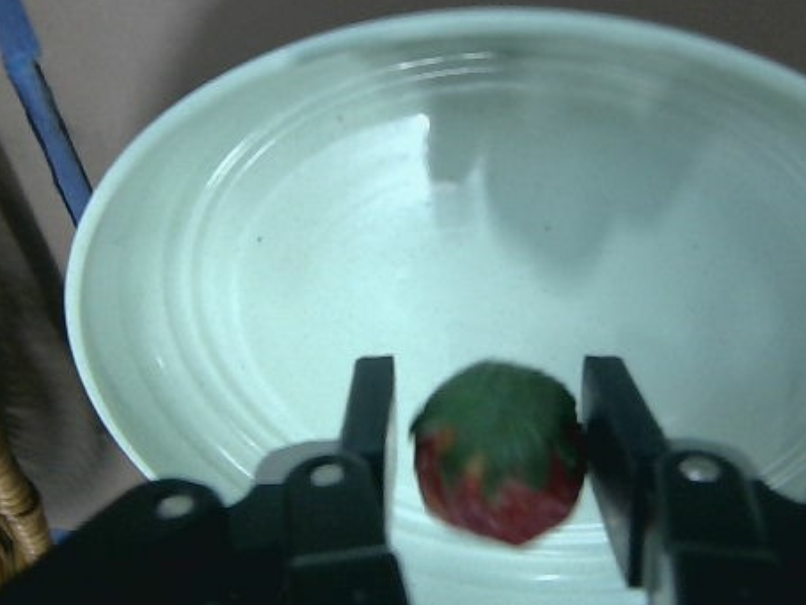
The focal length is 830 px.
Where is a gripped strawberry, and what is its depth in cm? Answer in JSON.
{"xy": [497, 433], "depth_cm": 13.4}
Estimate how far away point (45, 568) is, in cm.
9.2
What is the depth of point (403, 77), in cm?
14.2
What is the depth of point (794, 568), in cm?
8.8
